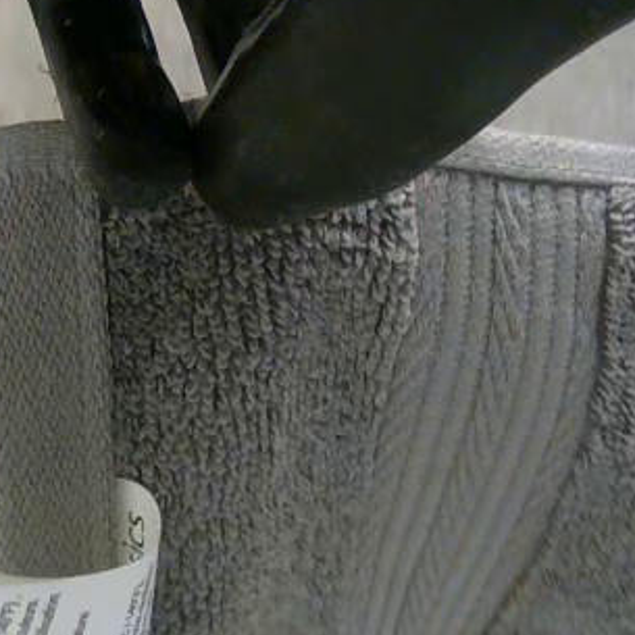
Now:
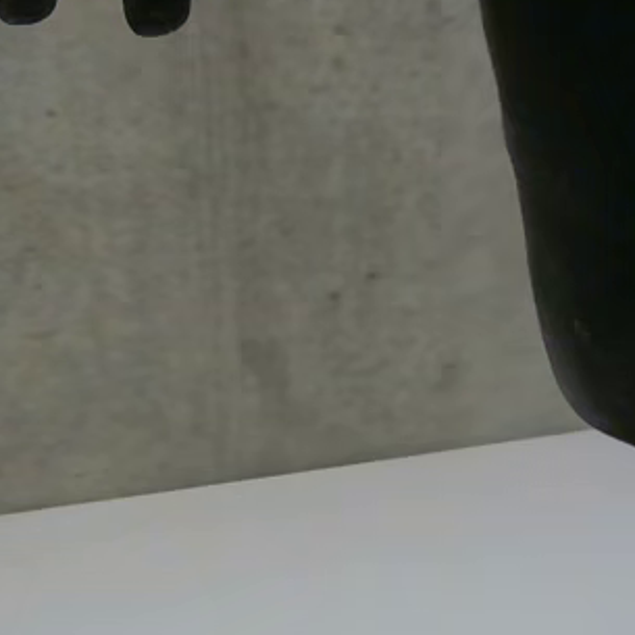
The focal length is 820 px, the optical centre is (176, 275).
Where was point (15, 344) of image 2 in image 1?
out of view
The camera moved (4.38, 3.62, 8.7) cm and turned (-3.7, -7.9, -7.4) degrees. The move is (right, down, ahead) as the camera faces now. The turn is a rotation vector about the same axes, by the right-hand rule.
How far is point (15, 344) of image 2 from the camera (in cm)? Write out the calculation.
In image 1: out of view, so can't triangulate
Estimated depth: about 65.5 cm
